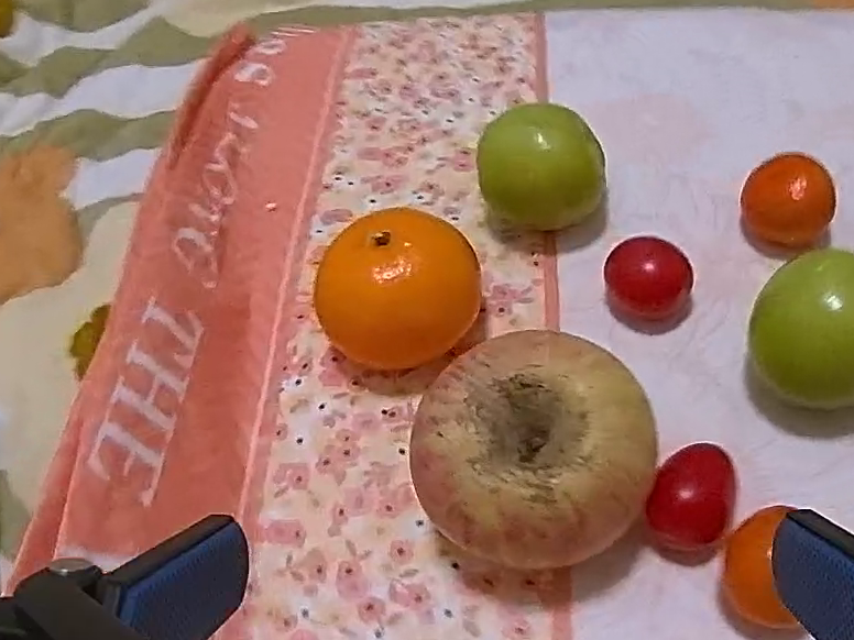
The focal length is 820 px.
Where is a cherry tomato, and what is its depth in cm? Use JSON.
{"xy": [692, 496], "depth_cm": 24.5}
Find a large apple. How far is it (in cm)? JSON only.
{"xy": [534, 447], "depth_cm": 22.5}
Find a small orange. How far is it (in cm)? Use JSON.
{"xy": [400, 283], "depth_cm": 28.1}
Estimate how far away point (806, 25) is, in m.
0.421
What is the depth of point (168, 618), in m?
0.111
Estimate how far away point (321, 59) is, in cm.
43.4
